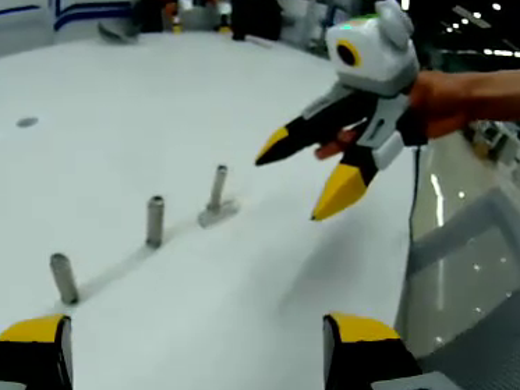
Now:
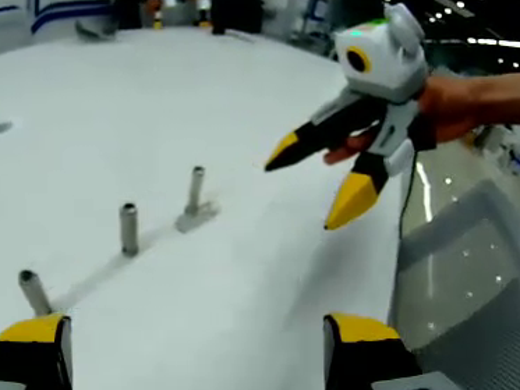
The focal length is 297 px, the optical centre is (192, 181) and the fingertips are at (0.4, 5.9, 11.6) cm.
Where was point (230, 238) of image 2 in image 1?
[249, 235]
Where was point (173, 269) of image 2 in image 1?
[194, 262]
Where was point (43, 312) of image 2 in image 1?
[67, 300]
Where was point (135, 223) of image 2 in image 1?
[162, 215]
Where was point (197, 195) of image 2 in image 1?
[219, 193]
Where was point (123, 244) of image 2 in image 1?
[148, 235]
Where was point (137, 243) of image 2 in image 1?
[161, 235]
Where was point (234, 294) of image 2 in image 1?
[251, 288]
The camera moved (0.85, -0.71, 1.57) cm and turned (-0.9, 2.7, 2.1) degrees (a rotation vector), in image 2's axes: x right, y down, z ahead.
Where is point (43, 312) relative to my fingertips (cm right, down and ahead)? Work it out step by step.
Match in image 1: (67, 300)
Lens distortion: too large to triangulate
Depth by eye ≈ 19.4 cm
Right of the camera ≈ -11.6 cm
Down from the camera ≈ 10.3 cm
Offset = (right, down, depth) - fingertips = (-11.6, 10.3, 19.4) - (0.4, 5.9, 11.6) = (-12.0, 4.4, 7.8) cm
Between the fingers? no
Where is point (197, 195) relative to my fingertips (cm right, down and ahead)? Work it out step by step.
Match in image 1: (219, 193)
Lens distortion: small
With the camera's turn undone = (219, 193) rotated by (0.9, -2.7, -2.1) degrees = (205, 188)
Disparity in x = 205 - 197 = 8 px, too small to triangulate
Depth by eye ≈ 31.2 cm
Right of the camera = (x - centre x) × depth / focal length = (197 - 192) × 31.2 / 297 = 0.5 cm
Down from the camera = (y - centre y) × depth / focal length = (195 - 181) × 31.2 / 297 = 1.5 cm
Offset = (right, down, depth) - fingertips = (0.5, 1.5, 31.2) - (0.4, 5.9, 11.6) = (0.1, -4.4, 19.6) cm
Between the fingers? no
